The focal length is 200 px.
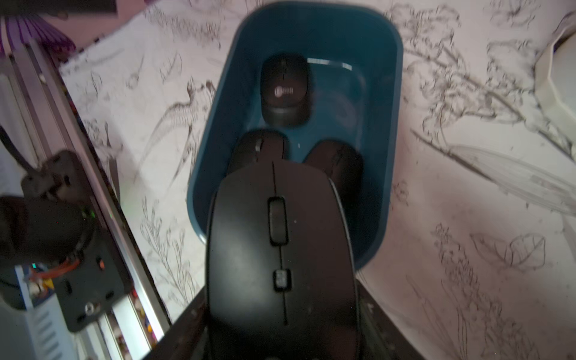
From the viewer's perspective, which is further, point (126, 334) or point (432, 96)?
point (432, 96)

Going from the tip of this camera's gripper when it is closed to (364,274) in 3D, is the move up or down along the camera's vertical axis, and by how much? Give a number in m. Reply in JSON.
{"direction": "down", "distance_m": 0.040}

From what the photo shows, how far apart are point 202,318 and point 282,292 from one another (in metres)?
0.03

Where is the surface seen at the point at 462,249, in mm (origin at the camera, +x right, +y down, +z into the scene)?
(180, 68, 202)

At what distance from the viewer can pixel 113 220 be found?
0.24 meters

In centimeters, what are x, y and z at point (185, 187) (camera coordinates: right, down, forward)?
(-11.8, 1.2, 24.5)

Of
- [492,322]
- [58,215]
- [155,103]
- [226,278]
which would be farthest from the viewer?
[155,103]

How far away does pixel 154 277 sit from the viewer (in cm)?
22.3

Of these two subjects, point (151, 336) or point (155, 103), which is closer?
point (151, 336)

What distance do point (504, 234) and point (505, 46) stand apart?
21.5cm

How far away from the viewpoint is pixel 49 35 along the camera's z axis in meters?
0.33

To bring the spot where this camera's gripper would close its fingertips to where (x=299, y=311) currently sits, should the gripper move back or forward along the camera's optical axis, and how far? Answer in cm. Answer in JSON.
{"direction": "back", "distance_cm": 2.7}

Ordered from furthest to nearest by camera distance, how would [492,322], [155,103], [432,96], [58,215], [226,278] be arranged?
[155,103] → [432,96] → [58,215] → [492,322] → [226,278]

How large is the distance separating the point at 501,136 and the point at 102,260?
46.0 cm

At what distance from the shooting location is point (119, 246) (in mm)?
233

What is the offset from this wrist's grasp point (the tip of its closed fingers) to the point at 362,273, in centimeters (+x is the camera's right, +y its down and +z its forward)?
(8.0, 4.0, 10.9)

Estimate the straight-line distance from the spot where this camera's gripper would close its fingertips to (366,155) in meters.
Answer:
0.16

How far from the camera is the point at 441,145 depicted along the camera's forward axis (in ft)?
0.75

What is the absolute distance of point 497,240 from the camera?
201 mm

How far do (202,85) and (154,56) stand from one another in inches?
3.66

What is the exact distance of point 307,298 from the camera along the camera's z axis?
0.07m

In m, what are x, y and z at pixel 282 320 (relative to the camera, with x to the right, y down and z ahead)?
(0.000, 0.045, 0.067)

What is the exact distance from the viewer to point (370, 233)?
0.526 feet

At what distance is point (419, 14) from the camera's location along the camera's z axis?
272 millimetres

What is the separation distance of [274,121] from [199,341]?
20.0cm

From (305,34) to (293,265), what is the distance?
250mm

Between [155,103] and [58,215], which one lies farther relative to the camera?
[155,103]
